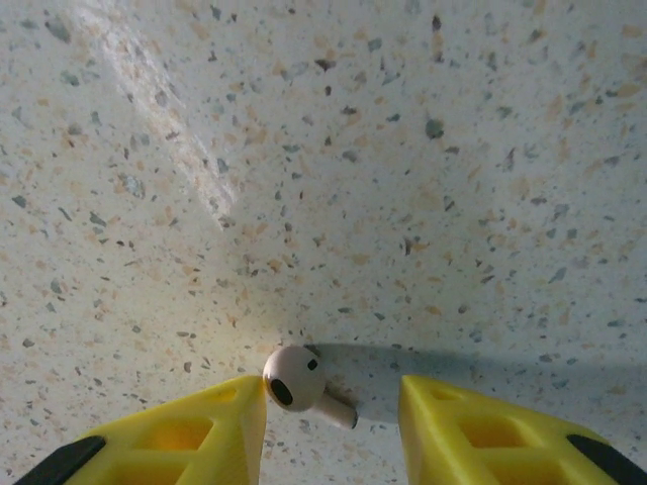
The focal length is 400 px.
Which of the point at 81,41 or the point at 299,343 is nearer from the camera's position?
the point at 81,41

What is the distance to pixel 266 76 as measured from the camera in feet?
0.233

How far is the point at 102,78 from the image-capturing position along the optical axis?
2.91 inches

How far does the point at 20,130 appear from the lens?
81mm

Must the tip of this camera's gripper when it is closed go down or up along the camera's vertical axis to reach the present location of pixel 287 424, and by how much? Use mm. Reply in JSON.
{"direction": "down", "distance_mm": 17}

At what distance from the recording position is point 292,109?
0.073m

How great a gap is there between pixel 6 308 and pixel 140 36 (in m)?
0.082

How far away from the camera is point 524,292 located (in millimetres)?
87

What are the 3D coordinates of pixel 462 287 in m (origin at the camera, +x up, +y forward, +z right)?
(-0.009, 0.088, 0.030)

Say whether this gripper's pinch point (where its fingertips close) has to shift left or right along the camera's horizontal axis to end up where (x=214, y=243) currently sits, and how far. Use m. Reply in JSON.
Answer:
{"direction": "left", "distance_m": 0.026}

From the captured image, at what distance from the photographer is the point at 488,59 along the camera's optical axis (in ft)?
0.218

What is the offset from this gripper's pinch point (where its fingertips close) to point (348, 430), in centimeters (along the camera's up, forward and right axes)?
(-1.9, 2.1, 0.5)

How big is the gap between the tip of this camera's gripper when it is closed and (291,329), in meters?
0.018

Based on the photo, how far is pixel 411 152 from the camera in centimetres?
7.5

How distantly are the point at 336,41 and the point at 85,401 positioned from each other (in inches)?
4.83

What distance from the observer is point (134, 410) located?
11.9 centimetres

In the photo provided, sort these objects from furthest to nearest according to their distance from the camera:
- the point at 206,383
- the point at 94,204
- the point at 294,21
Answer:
the point at 206,383
the point at 94,204
the point at 294,21

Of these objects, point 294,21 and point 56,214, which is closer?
point 294,21

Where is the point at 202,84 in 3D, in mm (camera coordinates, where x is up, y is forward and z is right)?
(30, 73, -23)

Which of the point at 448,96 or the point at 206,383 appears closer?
the point at 448,96

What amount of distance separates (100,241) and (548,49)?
0.323 ft

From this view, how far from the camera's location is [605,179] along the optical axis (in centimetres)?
7.4

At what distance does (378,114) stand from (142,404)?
0.106 m

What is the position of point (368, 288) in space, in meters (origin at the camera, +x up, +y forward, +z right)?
(-0.010, 0.090, 0.010)

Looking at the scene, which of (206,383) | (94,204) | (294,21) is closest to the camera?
(294,21)

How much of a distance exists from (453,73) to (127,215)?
2.86 inches

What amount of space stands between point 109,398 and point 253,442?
0.203 feet
